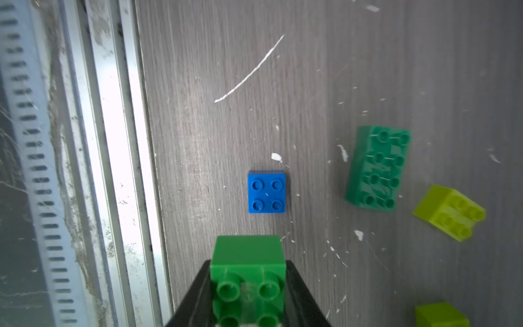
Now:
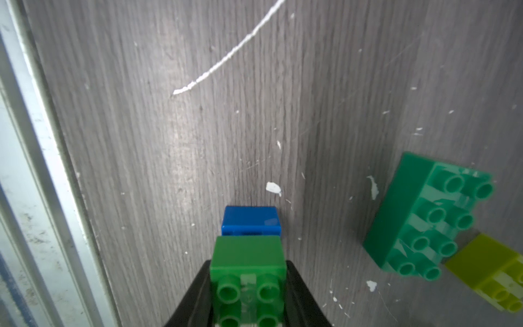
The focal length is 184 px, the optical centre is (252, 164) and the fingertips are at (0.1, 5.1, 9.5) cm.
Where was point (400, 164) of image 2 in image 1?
[357, 134]
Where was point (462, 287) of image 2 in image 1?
[433, 233]
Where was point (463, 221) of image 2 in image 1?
[398, 161]
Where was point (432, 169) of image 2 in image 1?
[371, 130]
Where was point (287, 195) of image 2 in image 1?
[285, 161]
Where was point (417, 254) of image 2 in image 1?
[376, 191]
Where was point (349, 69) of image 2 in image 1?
[313, 80]
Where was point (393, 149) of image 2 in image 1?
[351, 125]
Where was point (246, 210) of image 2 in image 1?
[259, 174]
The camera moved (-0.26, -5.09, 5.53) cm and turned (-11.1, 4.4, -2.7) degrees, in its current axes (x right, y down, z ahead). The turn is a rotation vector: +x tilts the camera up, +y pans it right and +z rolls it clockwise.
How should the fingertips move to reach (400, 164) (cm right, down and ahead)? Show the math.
Same point in image 1: (357, 134)
Lens distortion: small
Without the rotation = (357, 134) rotated by (11.1, -4.4, 2.7) degrees = (346, 103)
Disparity in y = 103 - 164 = -61 px
Pixels from centre = 103 - 164 = -61 px
Depth = (focal length · move down - pixels from centre · move ahead) / disparity = (184 · (-5.09) - (-61) · 5.53) / (-61) = (-936.56 - (-337.33)) / (-61) = -599.23 / (-61) = 9.8 cm
Right of the camera = (x - centre x) · depth / focal length = (400 - 252) · 9.8 / 184 = 7.9 cm
Down from the camera = (y - centre y) · depth / focal length = (164 - 164) · 9.8 / 184 = 0.0 cm
From the fingertips = (right, down, depth) - fingertips = (7.9, 0.0, 9.8) - (0.1, 5.1, 9.5) = (7.8, -5.1, 0.3) cm
If I closed now, would that point be between the fingertips? no
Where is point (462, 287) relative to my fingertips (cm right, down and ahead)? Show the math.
Same point in image 1: (433, 233)
Lens distortion: small
Without the rotation = (433, 233) rotated by (11.1, -4.4, 2.7) degrees = (397, 199)
Disparity in y = 199 - 287 = -88 px
Pixels from centre = 199 - 164 = 35 px
Depth = (focal length · move down - pixels from centre · move ahead) / disparity = (184 · (-5.09) - 35 · 5.53) / (-88) = (-936.56 - 193.55) / (-88) = -1130.11 / (-88) = 12.8 cm
Right of the camera ≈ 14.7 cm
Down from the camera ≈ 8.0 cm
From the fingertips = (right, down, depth) - fingertips = (14.7, 8.0, 12.8) - (0.1, 5.1, 9.5) = (14.6, 2.9, 3.3) cm
If I closed now, would that point be between the fingertips? no
